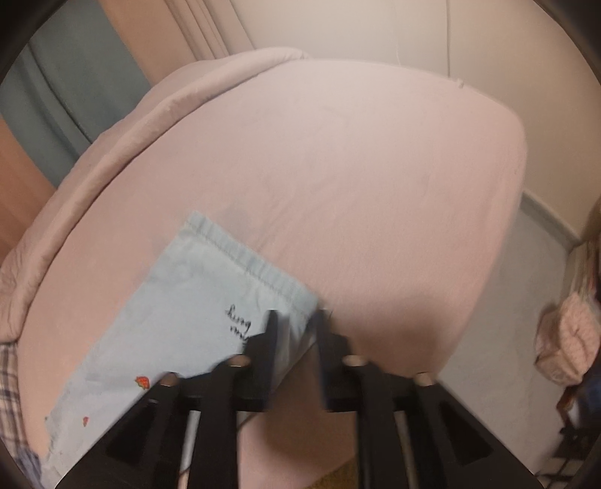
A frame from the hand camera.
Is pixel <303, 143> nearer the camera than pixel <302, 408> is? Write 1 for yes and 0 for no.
0
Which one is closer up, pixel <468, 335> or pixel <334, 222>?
pixel <468, 335>
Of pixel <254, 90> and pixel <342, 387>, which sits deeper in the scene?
pixel <254, 90>
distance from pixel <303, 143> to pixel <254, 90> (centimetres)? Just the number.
32.2
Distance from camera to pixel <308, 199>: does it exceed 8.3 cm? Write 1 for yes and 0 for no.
1
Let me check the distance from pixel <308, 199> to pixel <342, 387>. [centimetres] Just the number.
16.7
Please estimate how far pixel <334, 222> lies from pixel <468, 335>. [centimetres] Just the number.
13.2
